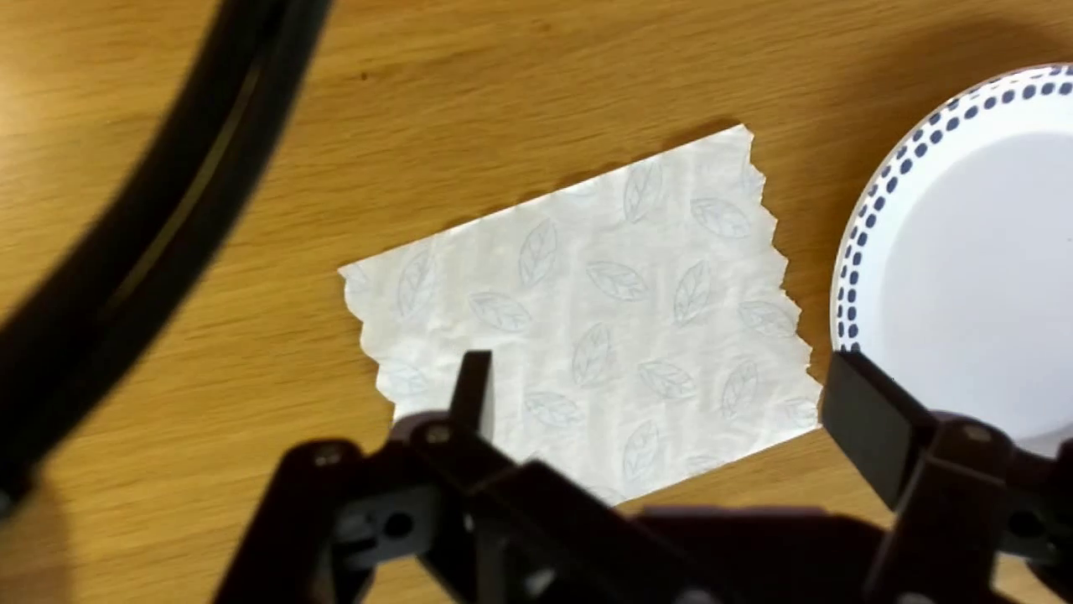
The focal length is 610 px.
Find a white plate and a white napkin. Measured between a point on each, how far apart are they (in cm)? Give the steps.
White plate: at (988, 278), depth ≈ 37.7 cm
White napkin: at (595, 309), depth ≈ 36.0 cm
Difference across the image ≈ 24.3 cm
Depth difference = 37.7 − 36.0 = 1.7 cm
Straight-line distance = √(difference across the image² + depth difference²) = √(24.3² + 1.7²) = 24.4 cm
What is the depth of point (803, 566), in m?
0.085
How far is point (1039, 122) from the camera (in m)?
0.360
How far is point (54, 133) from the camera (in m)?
0.315
